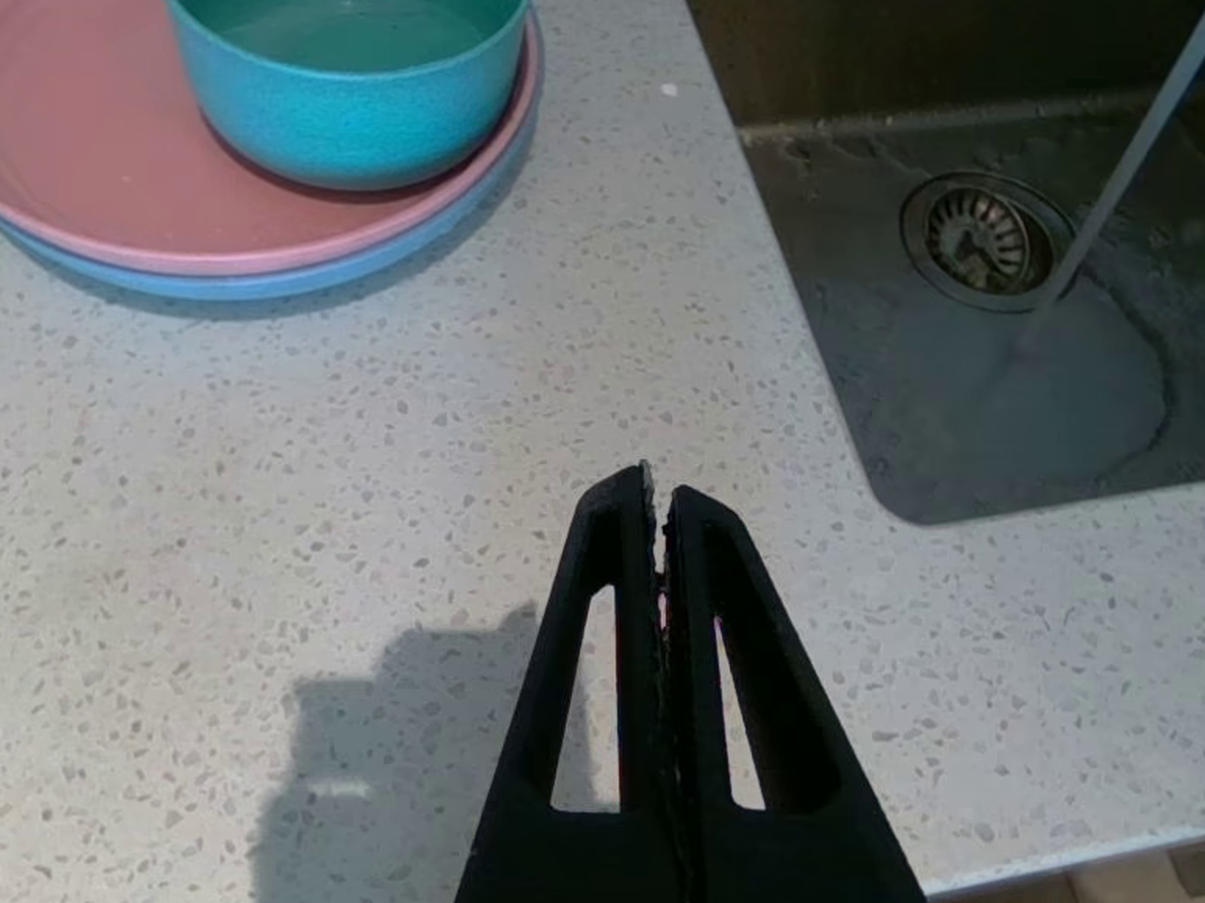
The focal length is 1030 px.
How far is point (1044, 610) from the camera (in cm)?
31.2
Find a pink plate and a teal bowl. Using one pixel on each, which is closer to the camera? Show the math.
Pink plate: at (42, 96), depth ≈ 34.0 cm
Teal bowl: at (341, 96), depth ≈ 29.1 cm
Depths: 29.1 < 34.0
Closer to the camera: teal bowl
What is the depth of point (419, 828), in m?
0.265
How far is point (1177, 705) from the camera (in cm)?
30.4
